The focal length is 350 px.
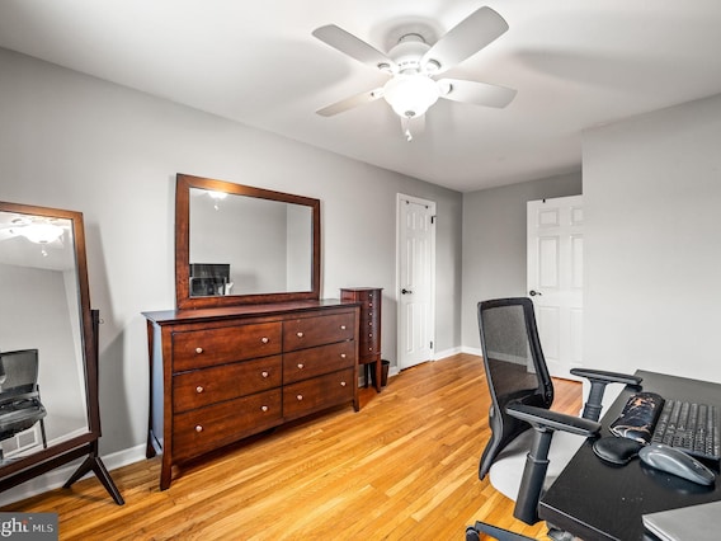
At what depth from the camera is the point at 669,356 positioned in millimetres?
2382

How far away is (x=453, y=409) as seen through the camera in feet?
10.0

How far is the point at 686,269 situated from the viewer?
91.5 inches

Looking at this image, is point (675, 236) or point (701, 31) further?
point (675, 236)

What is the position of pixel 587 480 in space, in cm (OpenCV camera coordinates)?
(52, 48, 77)

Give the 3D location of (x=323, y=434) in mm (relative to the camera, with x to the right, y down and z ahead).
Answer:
(-276, 1236, 2640)

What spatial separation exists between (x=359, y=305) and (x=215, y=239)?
1.29m

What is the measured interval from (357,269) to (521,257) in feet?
7.53

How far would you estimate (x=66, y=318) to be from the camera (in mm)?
1954

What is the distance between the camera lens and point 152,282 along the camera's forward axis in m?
2.41

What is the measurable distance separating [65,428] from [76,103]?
1834 mm

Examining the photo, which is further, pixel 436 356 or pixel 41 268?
pixel 436 356

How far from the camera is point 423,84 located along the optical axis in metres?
1.62

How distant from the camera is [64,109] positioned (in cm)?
211

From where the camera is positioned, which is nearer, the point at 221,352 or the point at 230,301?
the point at 221,352

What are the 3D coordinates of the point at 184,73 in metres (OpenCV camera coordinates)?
(-1.03, -1.17, 2.12)

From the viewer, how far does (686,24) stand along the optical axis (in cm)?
158

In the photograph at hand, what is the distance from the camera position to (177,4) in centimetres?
157

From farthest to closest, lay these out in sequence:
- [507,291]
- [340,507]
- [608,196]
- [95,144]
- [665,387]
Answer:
[507,291]
[608,196]
[95,144]
[340,507]
[665,387]

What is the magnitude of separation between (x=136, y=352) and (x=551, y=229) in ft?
13.7

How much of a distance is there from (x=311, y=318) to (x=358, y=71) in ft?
5.60

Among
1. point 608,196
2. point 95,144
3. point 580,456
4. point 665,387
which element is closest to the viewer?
point 580,456

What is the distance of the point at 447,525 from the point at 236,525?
1.03m
